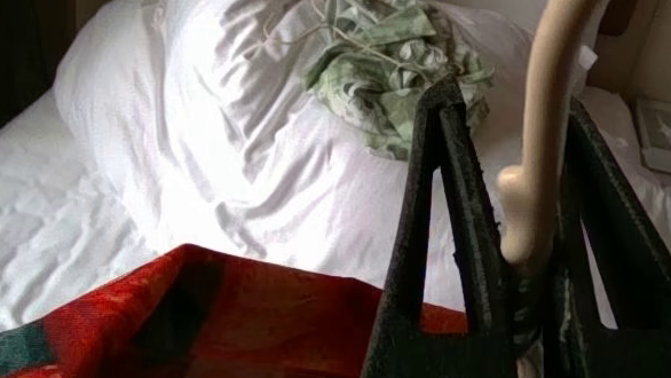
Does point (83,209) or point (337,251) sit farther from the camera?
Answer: point (83,209)
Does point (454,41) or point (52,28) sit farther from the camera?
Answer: point (52,28)
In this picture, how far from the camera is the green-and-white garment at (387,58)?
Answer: 100.6cm
